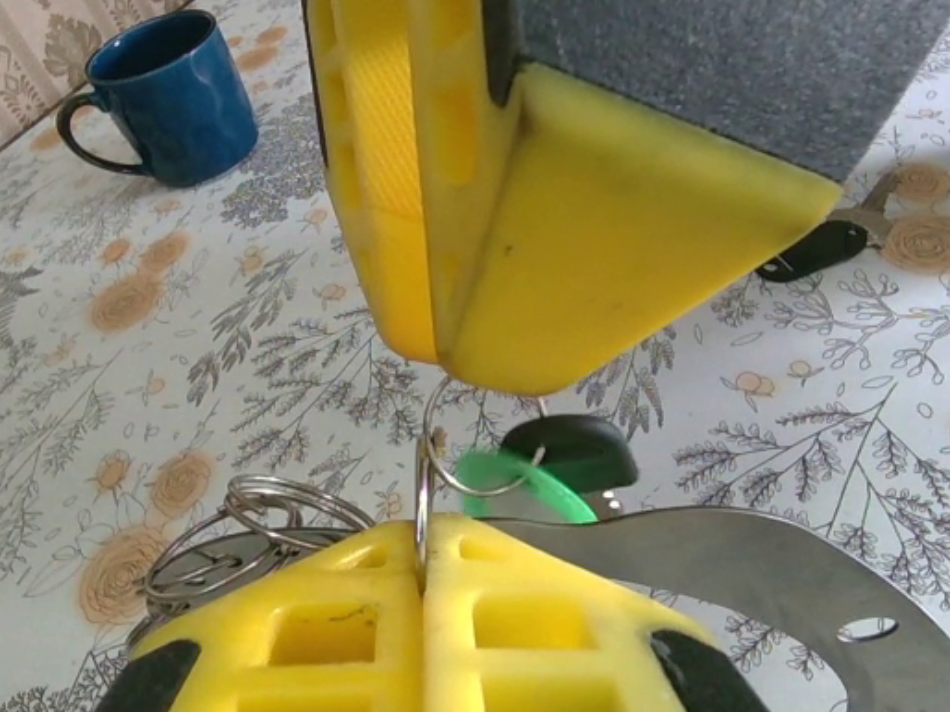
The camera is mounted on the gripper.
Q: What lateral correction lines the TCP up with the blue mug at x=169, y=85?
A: Probably 148 mm left.
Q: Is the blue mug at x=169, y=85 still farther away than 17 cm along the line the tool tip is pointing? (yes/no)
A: Yes.
